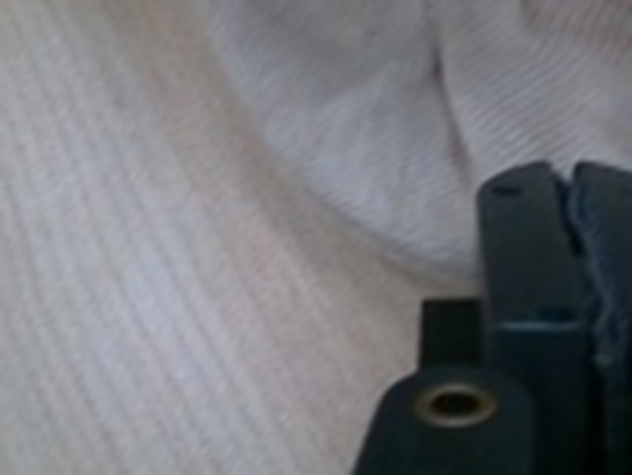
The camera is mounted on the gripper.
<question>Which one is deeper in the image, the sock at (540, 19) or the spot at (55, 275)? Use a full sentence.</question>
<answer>Comparing how far the spot at (55, 275) and the sock at (540, 19) are from the camera, the farther is the spot at (55, 275).</answer>
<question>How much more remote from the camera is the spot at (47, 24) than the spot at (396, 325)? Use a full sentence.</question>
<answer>The spot at (47, 24) sits deeper in the scene than the spot at (396, 325), by 2.7 cm.</answer>
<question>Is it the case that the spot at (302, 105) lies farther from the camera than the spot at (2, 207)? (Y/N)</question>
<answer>N</answer>
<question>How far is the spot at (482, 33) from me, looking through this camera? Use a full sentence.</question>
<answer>Seen from the camera, the spot at (482, 33) lies at a depth of 10.5 cm.</answer>
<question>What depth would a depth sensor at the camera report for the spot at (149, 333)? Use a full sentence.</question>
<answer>From the lens, the spot at (149, 333) is about 12.3 cm away.</answer>
